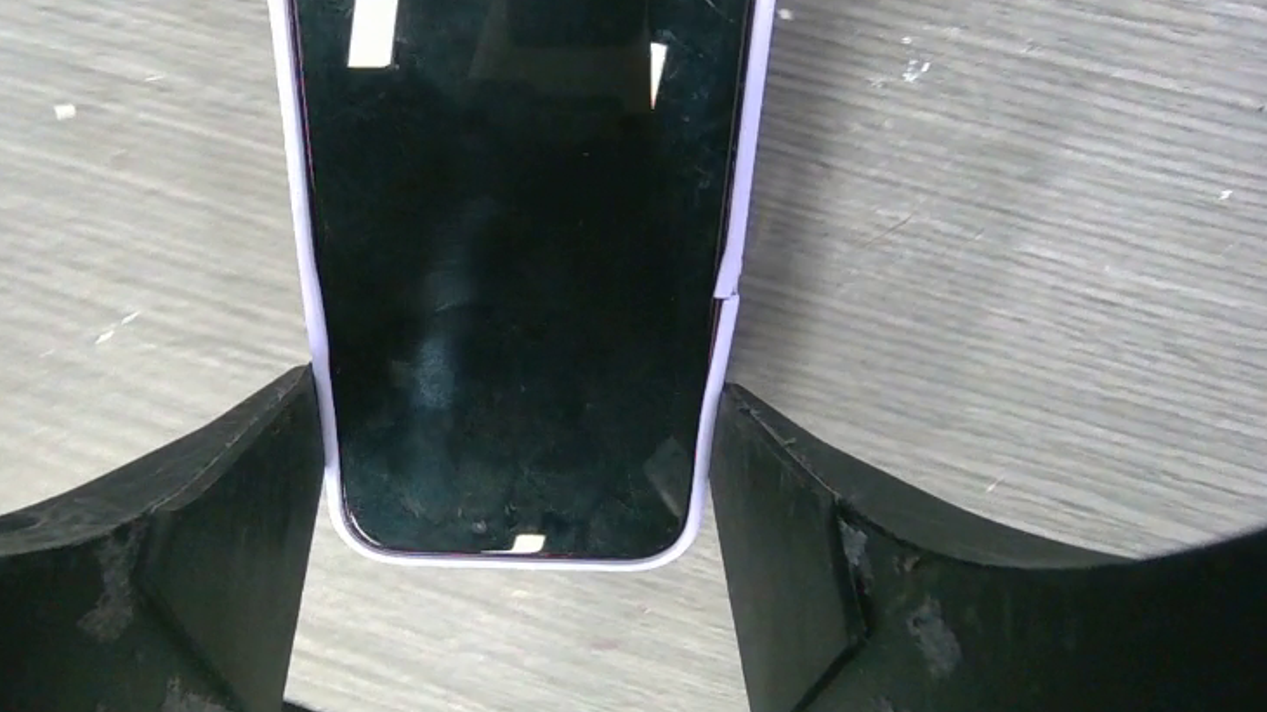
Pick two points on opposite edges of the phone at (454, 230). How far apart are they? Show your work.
Real size: about 7.4 cm
Endpoints: (295, 230), (743, 230)
Size in pixels = 743 - 295 = 448 px
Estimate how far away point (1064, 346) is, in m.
0.14
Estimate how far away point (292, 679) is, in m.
0.23
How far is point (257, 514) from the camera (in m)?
0.10
